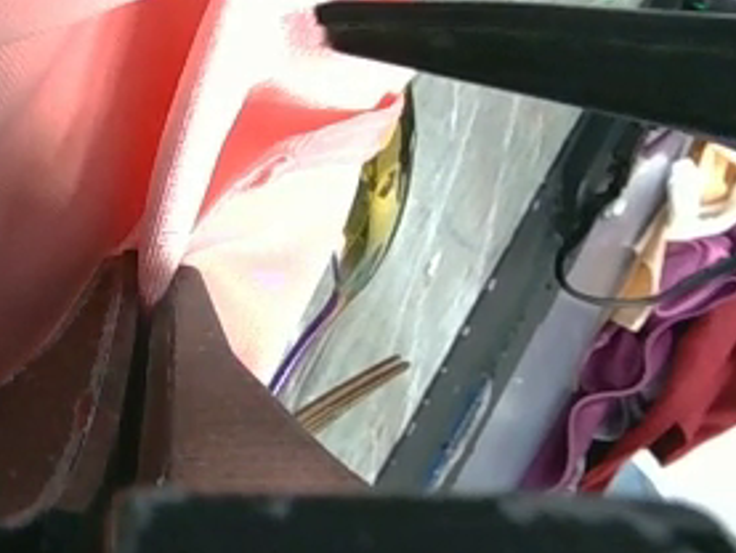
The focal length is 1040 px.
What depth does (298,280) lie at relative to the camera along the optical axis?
0.577 ft

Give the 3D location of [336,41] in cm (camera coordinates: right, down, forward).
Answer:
(-0.3, -2.3, 10.1)

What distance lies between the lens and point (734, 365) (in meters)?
0.846

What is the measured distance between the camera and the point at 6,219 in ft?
0.379

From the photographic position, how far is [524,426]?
0.637m

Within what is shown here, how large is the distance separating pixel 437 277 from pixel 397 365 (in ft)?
0.257

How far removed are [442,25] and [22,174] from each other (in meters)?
0.053

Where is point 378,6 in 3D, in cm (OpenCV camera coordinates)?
(0.1, -2.5, 9.7)

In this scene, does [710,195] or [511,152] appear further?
[710,195]

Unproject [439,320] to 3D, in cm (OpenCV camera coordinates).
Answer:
(2.3, 1.4, 35.8)

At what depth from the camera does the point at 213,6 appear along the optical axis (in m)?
0.117

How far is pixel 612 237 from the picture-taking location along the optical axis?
64.4 centimetres

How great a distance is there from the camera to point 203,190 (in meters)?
0.131

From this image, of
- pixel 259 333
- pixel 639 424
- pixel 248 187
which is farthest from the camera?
pixel 639 424

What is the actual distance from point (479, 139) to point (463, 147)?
0.048 ft

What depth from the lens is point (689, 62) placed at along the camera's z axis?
78 millimetres

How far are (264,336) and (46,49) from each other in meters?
0.075

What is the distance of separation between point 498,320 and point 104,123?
319 millimetres

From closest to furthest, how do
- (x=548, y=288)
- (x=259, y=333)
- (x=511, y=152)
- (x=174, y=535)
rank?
(x=174, y=535) < (x=259, y=333) < (x=511, y=152) < (x=548, y=288)

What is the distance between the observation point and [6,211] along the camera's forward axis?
11.5cm

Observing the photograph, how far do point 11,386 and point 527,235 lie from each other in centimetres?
33.9

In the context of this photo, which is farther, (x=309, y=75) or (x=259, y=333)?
(x=259, y=333)

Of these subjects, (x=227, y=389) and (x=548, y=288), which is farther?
(x=548, y=288)
